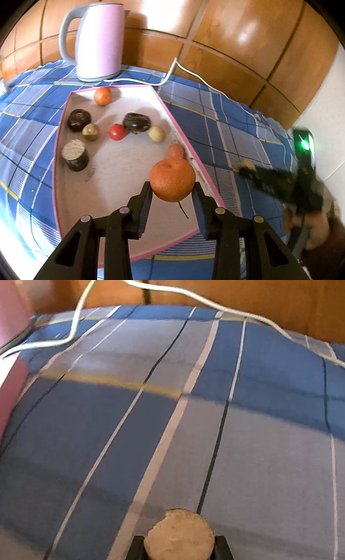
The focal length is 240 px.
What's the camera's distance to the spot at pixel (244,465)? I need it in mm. 158 mm
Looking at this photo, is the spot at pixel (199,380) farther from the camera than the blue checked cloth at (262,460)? Yes
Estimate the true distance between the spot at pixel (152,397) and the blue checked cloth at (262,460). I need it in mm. 105 mm
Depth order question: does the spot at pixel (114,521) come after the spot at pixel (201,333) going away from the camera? No
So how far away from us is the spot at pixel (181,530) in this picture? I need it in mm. 103 mm
